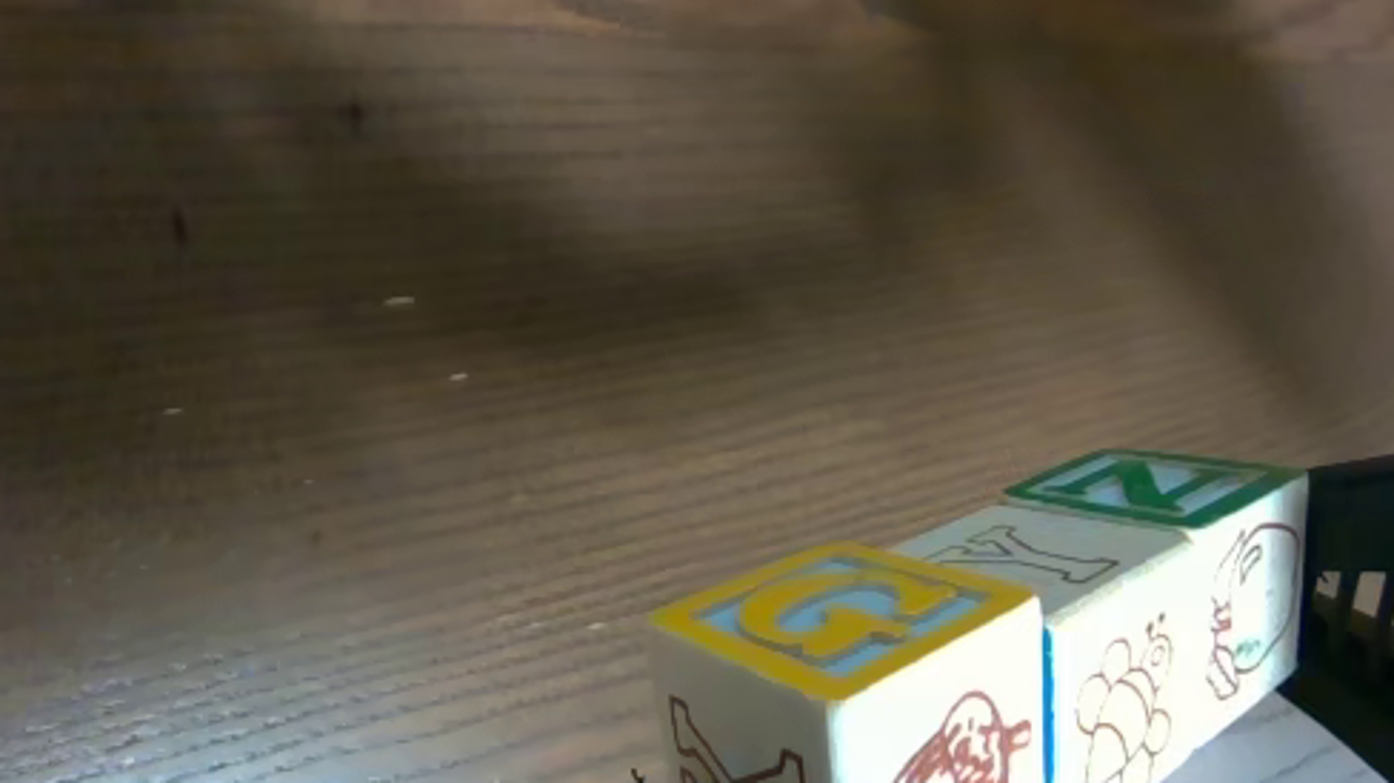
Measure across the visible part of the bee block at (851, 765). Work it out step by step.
Actual span ≈ 3.7 cm
Endpoints: (672, 773), (1040, 758)
Span in the image = √((1040 - 672)² + (773 - 758)²) = 368 px
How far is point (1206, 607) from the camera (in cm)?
11.3
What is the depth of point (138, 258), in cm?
15.3
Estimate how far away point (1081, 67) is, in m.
0.275
